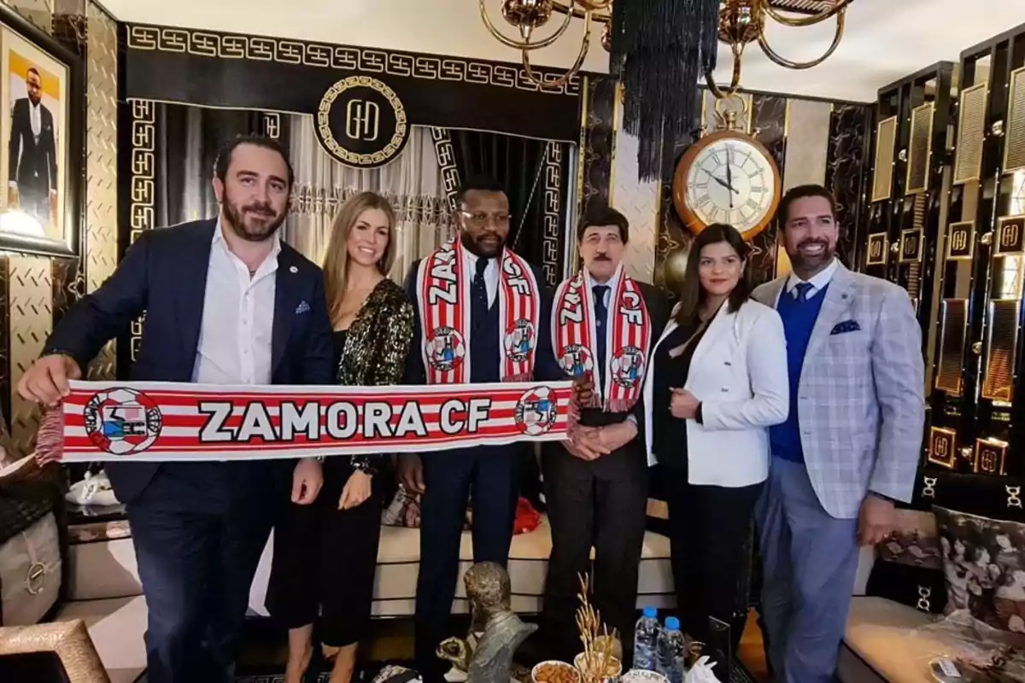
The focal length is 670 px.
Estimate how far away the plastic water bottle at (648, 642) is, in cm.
187.1
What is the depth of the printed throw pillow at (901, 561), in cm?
236.9
